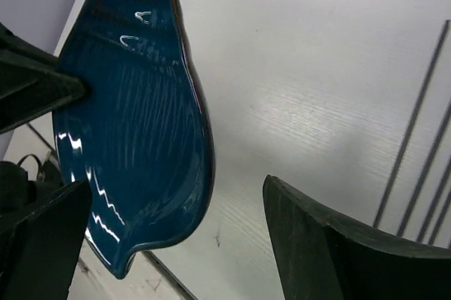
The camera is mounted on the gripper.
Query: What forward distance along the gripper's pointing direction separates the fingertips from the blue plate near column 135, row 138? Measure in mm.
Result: 51 millimetres
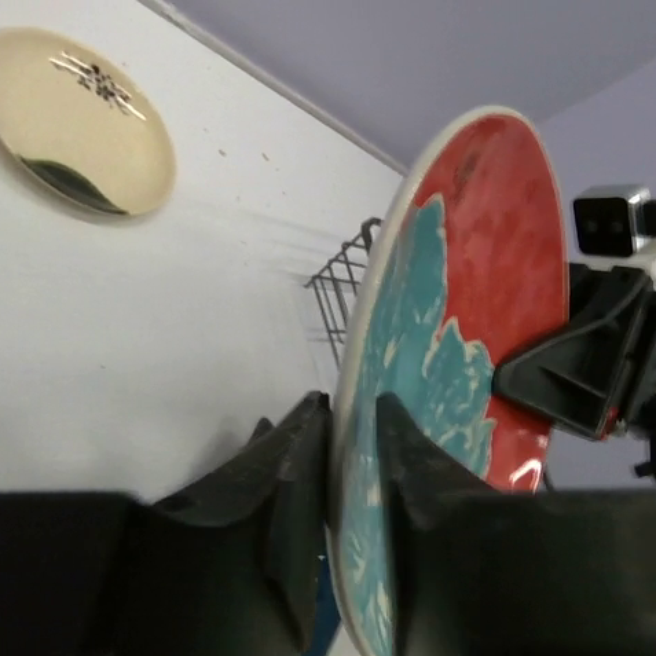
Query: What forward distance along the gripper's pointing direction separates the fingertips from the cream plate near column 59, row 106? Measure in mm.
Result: 306 millimetres
